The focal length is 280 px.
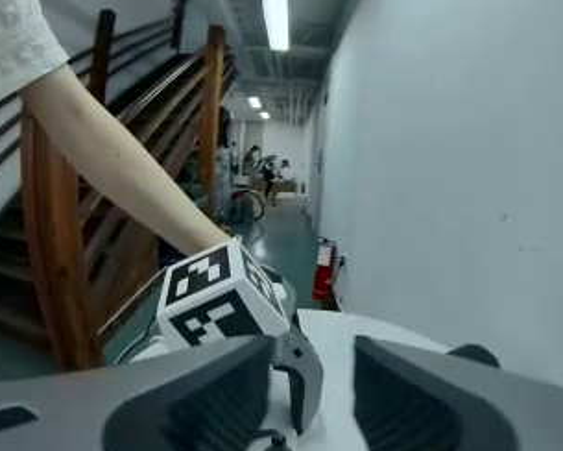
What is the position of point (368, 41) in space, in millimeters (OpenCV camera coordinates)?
(452, -992, 1278)

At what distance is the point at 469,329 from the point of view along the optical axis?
18.25 inches

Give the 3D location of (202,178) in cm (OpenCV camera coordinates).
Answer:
(-77.3, -44.9, 266.4)

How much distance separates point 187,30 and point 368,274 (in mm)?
4805

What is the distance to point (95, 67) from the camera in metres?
2.464

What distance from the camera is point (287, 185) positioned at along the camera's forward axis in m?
4.475

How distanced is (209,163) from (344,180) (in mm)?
1398

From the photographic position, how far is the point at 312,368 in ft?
0.781

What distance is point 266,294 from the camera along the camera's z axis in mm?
193

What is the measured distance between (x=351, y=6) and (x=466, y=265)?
6.891 ft

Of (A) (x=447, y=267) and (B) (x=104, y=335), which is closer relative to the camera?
(A) (x=447, y=267)

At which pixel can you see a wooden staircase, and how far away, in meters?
(61,196), 0.854 meters

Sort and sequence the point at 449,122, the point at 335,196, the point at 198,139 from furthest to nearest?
the point at 198,139
the point at 335,196
the point at 449,122

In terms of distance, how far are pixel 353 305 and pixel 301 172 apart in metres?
3.331

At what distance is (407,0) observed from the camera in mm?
758

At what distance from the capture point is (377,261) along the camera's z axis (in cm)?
108.7

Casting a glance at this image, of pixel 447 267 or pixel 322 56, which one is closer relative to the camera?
pixel 447 267

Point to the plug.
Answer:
(272, 448)

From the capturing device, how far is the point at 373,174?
1.179 m
